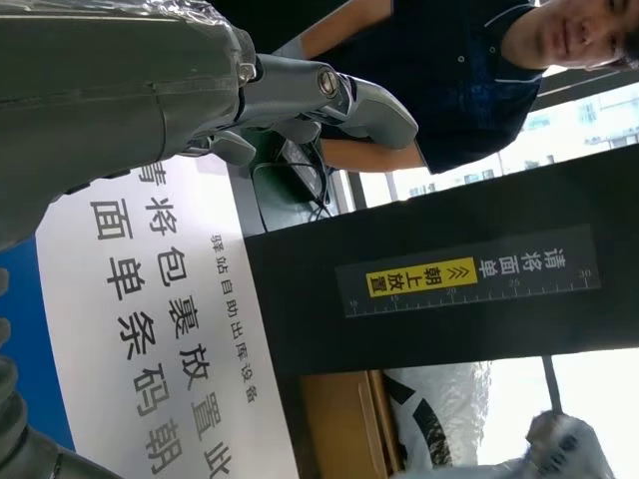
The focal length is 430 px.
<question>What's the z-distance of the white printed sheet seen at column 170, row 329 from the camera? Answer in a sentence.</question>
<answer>Seen from the camera, the white printed sheet seen at column 170, row 329 lies at a depth of 0.299 m.</answer>
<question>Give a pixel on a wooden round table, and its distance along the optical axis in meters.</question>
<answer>I can't answer that: there isn't a wooden round table in the photo.</answer>
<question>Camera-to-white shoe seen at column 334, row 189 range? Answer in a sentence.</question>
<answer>I'd need a view that shows the white shoe, and this one doesn't.</answer>
